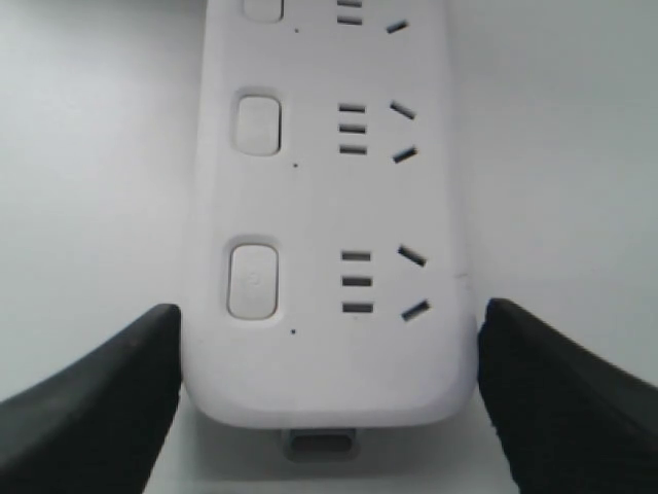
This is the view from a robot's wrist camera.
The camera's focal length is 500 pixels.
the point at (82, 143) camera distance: 6 inches
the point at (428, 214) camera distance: 5 inches
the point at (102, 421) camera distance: 3 inches
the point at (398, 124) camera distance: 5 inches
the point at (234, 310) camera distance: 5 inches
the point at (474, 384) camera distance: 3 inches
